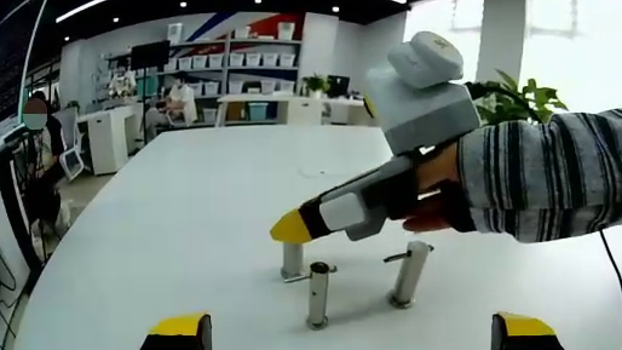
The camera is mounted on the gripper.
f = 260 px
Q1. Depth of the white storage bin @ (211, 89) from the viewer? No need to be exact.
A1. 162 inches

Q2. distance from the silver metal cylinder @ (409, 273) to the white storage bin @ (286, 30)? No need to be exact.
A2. 217 inches

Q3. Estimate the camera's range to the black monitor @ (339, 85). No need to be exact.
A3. 138 inches

